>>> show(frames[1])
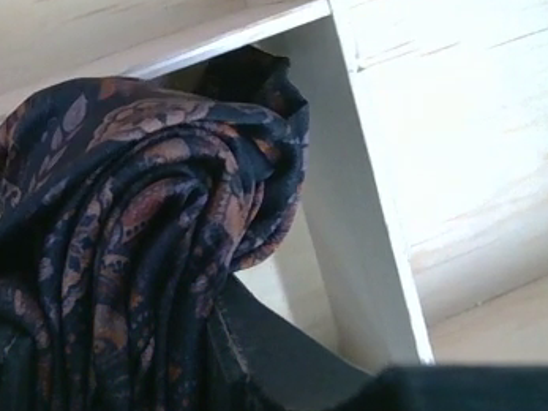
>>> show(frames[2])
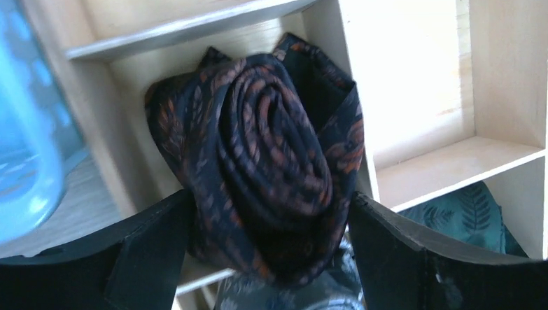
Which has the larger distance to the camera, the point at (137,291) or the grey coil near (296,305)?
The grey coil near (296,305) is farther.

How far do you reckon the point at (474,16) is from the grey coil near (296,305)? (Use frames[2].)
roughly 199 mm

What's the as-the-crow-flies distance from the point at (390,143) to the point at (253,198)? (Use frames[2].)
Estimated: 115 mm.

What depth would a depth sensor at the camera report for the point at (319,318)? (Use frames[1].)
Roughly 200 mm.

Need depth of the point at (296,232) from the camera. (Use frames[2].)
About 128 mm from the camera.

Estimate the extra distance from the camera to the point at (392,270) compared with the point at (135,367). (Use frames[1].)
I'd say 67 mm.

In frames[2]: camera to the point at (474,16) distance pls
That's 187 mm.

